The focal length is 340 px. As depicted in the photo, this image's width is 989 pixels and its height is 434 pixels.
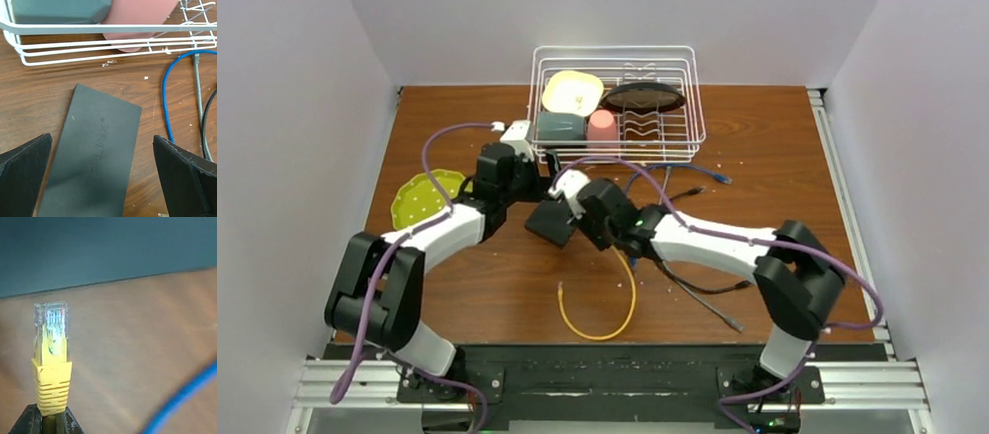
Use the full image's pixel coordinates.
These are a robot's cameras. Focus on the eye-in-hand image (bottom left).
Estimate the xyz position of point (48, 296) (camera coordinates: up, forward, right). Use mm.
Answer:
(17, 208, -36)

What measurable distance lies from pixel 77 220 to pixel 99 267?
2.8cm

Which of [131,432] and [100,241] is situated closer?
[100,241]

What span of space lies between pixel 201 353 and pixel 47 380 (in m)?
0.147

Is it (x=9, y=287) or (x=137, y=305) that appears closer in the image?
(x=9, y=287)

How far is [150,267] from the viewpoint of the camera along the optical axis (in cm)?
20.2

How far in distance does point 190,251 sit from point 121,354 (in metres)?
0.072

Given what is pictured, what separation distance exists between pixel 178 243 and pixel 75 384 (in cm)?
10.1

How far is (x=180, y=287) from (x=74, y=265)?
80mm

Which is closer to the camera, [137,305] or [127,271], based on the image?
[127,271]

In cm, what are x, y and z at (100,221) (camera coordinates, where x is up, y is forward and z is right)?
(5.5, 19.2, -0.5)

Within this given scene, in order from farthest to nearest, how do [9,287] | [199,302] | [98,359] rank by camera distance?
[199,302], [98,359], [9,287]

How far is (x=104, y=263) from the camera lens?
0.193 meters

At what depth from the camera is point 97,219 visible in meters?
0.192

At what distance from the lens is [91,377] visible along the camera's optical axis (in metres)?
0.217

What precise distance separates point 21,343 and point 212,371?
129 millimetres

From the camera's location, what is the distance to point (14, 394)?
7.92 inches

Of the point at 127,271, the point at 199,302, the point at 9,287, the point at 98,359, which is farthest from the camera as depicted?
the point at 199,302

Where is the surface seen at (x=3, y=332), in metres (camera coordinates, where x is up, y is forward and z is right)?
(-0.004, 0.199, -0.063)

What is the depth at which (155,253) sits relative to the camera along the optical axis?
0.666 feet

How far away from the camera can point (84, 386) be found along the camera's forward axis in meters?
0.216

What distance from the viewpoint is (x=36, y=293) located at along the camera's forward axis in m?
0.186

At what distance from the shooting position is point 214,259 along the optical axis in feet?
0.706
